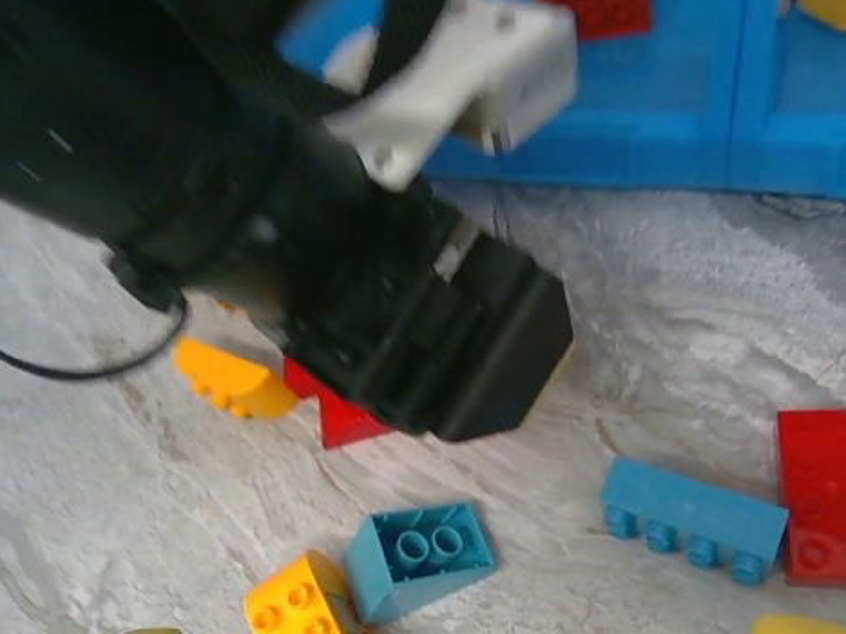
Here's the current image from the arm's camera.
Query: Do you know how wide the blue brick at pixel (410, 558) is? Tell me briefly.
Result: Something like 4.0 centimetres.
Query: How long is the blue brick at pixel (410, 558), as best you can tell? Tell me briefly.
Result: Around 5.8 centimetres, longest side.
